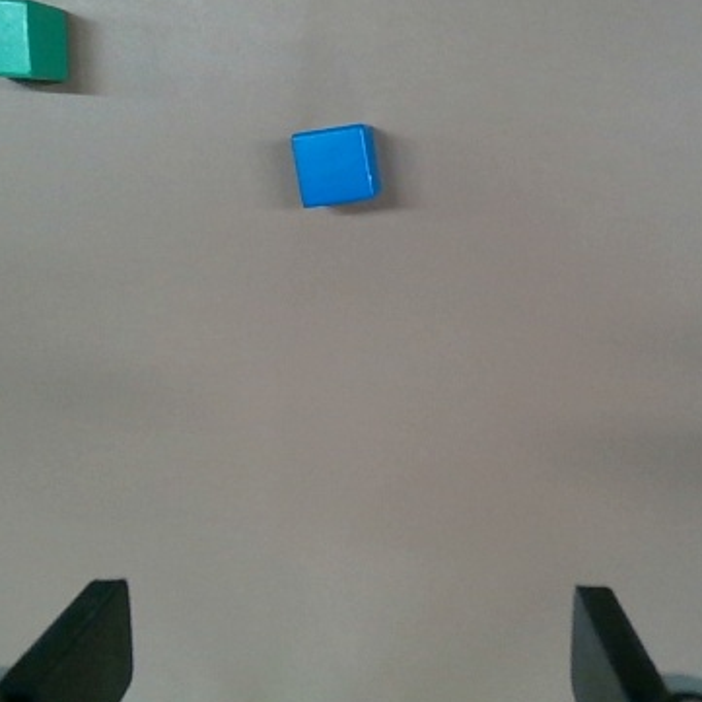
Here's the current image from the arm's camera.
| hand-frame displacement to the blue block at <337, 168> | Left 34mm, then up 126mm, then forward 358mm. |
